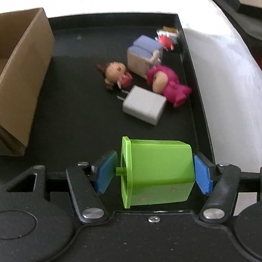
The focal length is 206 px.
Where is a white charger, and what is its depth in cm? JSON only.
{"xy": [144, 108], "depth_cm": 23.4}
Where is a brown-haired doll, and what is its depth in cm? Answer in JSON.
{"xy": [116, 75], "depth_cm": 25.7}
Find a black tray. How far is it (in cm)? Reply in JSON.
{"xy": [82, 116], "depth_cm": 24.0}
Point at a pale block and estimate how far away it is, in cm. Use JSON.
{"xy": [143, 53], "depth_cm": 26.1}
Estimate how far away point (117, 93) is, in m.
0.264
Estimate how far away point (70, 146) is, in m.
0.215
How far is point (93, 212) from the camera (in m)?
0.056
